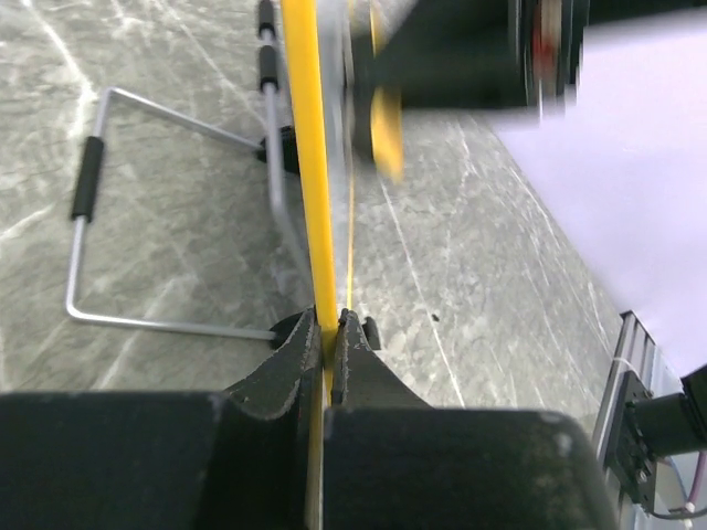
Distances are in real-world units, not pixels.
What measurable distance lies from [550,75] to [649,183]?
2.038 ft

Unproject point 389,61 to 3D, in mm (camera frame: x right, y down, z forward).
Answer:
(17, -93, 194)

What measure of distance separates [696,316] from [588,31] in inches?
27.85

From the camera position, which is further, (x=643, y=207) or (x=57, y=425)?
(x=643, y=207)

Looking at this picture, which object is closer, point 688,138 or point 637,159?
point 688,138

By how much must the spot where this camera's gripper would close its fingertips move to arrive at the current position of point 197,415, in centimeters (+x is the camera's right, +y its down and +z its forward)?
(-0.6, -0.6, -11.6)

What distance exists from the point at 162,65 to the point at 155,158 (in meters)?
0.090

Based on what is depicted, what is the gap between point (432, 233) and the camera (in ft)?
1.434

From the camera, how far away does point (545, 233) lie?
652 millimetres

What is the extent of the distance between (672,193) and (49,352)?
0.794 m

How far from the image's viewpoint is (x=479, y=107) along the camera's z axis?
0.206m

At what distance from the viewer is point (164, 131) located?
0.280 m

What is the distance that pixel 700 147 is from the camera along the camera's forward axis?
24.38 inches

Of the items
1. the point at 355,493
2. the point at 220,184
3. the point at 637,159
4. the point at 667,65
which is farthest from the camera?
the point at 637,159

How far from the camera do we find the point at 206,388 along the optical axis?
0.220 meters

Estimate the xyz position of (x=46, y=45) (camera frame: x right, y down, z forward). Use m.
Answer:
(-0.182, -0.132, 0.255)

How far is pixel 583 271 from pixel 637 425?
0.268 m

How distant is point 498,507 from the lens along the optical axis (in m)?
0.029

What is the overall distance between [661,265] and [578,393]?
1.183 feet

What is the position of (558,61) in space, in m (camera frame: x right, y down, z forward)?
(0.081, -0.082, 0.169)

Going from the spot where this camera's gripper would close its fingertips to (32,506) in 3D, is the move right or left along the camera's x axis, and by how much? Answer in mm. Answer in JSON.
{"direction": "left", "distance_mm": 16}

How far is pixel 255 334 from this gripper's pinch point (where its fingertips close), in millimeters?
117

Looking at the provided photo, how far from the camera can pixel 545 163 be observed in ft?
2.454

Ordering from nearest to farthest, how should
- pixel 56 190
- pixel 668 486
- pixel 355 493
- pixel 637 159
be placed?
pixel 355 493 < pixel 56 190 < pixel 668 486 < pixel 637 159

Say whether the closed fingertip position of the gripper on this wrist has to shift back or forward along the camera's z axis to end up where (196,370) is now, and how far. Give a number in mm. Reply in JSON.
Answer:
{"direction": "forward", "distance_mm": 72}

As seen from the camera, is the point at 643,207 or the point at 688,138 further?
the point at 643,207

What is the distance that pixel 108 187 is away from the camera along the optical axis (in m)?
0.238
